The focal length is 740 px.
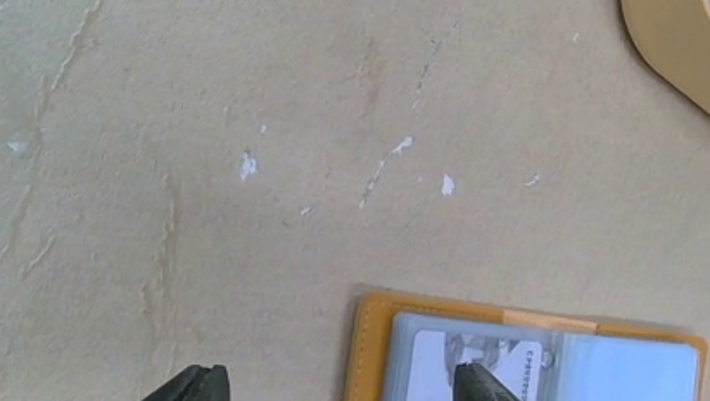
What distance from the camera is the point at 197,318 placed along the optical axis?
0.724 ft

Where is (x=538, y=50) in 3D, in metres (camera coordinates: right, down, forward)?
(0.068, -0.055, 0.277)

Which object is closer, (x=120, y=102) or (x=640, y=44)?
(x=120, y=102)

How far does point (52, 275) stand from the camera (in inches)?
8.06

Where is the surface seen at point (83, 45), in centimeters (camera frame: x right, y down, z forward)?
(-7.5, -4.3, 21.2)

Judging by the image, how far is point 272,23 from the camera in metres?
0.23

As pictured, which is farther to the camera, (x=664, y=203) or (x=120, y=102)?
(x=664, y=203)

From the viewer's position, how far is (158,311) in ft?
0.71

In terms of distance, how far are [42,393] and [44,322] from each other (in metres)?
0.02

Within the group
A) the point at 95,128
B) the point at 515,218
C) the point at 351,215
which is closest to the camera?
the point at 95,128

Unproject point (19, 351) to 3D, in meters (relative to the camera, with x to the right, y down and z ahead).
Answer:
(-0.090, 0.041, 0.200)

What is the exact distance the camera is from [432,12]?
10.19 inches

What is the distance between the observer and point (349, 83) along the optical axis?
24.5 centimetres

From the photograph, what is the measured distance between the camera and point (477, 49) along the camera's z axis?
0.27m

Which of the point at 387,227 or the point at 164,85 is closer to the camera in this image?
the point at 164,85

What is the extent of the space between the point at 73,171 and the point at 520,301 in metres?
0.16

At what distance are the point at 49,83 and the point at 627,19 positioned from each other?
8.15 inches

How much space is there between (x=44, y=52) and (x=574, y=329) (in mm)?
203

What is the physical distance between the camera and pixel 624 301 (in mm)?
290

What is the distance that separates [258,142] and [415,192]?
0.06 meters

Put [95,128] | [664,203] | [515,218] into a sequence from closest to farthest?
[95,128], [515,218], [664,203]

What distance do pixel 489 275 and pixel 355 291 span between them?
53mm

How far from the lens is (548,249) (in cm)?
27.5
